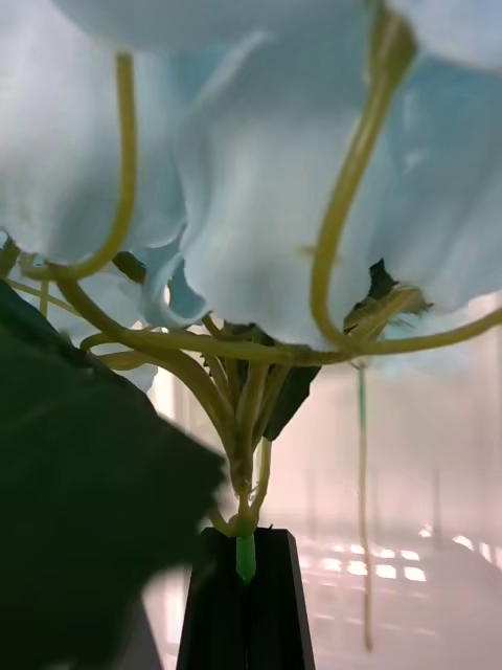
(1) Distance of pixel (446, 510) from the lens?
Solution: 35.5 cm
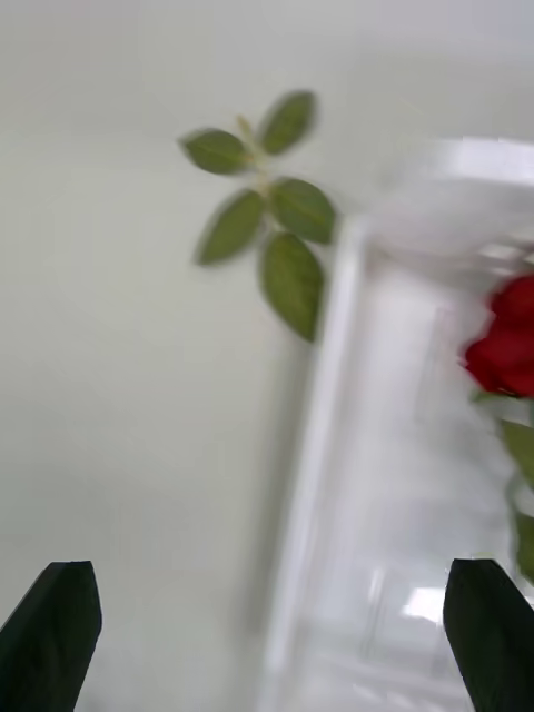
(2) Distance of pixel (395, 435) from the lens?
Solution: 28.4 cm
